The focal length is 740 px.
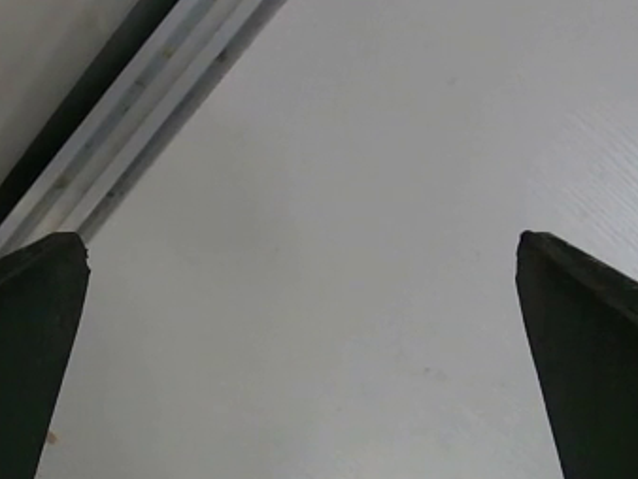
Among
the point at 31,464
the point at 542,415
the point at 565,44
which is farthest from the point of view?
the point at 542,415

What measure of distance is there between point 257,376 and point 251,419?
0.03 metres

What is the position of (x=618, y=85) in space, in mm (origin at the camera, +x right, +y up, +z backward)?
(166, 85, -400)

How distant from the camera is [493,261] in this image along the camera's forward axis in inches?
16.50

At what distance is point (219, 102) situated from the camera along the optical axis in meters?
0.42

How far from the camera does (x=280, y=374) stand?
439 millimetres

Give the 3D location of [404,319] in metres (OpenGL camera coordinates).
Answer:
(0.049, -0.045, -0.428)

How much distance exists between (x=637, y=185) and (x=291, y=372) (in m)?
0.22

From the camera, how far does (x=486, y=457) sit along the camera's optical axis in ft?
1.42

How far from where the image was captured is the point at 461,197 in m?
0.42

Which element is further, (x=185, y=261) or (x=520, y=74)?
(x=185, y=261)

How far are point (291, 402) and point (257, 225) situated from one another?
0.10 meters

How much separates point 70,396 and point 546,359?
38.0cm

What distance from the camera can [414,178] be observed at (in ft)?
1.37

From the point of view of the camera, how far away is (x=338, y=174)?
0.42 metres

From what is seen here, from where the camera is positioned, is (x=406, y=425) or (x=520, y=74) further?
(x=406, y=425)

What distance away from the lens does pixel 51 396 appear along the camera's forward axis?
139mm

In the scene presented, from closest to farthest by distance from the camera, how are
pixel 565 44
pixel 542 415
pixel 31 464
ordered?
pixel 31 464, pixel 565 44, pixel 542 415

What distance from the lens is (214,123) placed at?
425mm

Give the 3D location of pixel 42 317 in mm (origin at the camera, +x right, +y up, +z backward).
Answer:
(-49, -14, -133)

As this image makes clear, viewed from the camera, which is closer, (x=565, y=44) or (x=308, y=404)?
(x=565, y=44)

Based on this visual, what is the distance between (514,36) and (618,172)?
9.5 centimetres

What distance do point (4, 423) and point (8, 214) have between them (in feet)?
1.25
